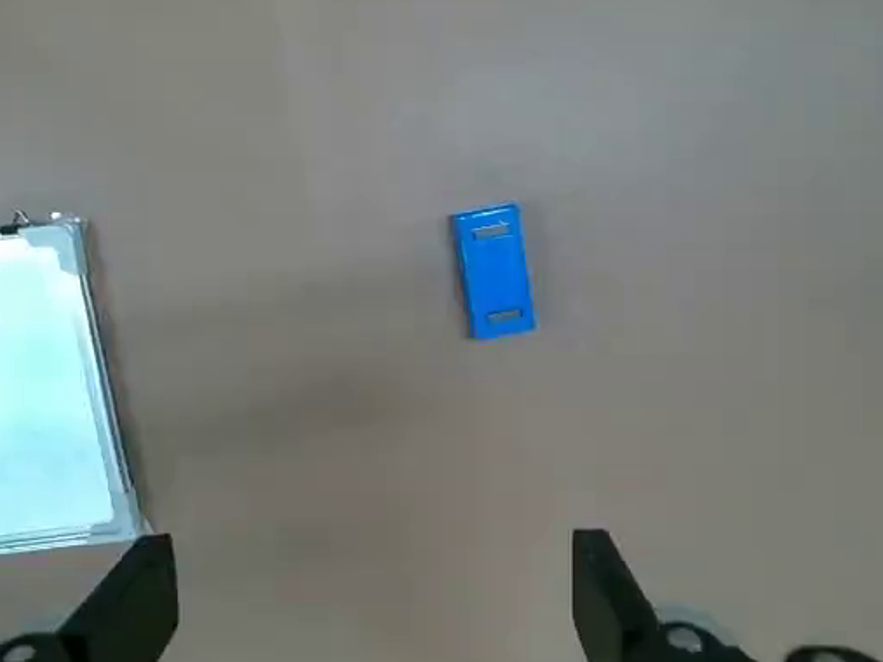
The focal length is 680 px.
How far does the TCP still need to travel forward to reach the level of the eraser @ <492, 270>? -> 16.3 inches
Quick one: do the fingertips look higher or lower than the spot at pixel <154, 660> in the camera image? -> higher
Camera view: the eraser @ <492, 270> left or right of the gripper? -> right
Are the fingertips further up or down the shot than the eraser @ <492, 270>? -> down
